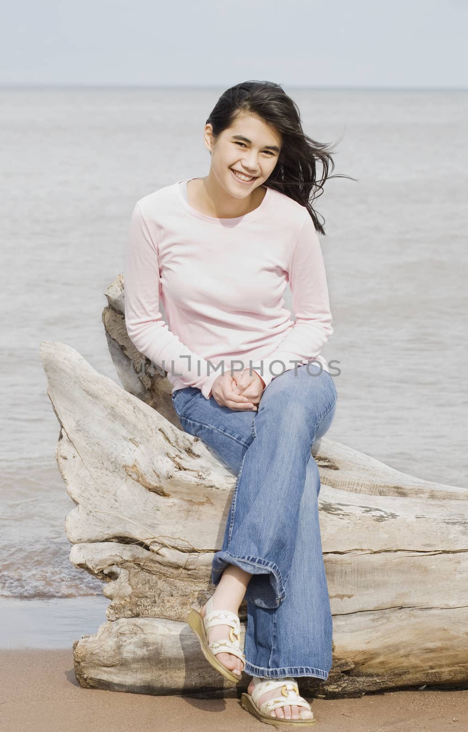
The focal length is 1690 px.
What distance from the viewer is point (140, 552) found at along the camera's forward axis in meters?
5.71

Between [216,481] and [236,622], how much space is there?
0.76 meters

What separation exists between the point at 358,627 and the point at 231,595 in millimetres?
542

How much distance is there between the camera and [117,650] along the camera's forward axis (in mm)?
5535

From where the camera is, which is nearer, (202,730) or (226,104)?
(202,730)

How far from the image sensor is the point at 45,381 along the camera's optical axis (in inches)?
535

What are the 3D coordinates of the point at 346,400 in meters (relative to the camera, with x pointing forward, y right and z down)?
(13.16, 0.88, 0.27)

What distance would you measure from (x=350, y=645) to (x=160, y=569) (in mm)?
698

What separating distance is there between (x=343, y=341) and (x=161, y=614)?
11.1 meters

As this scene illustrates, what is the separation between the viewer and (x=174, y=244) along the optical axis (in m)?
6.55

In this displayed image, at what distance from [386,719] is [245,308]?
6.34ft

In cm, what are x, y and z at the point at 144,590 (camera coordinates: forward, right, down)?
(570, -30, 76)

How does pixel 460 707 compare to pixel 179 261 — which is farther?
pixel 179 261

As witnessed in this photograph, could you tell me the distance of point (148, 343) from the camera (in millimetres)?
6637

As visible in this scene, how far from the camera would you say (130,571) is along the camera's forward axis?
5.71 metres

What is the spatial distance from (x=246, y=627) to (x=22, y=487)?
4.90 m

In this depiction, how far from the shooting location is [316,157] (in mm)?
6785

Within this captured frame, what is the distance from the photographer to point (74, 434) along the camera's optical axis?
6.07m

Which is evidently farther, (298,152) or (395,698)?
(298,152)

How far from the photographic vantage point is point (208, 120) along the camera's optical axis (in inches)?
257

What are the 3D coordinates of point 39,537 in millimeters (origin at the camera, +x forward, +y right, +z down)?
(9164, -1057, 933)
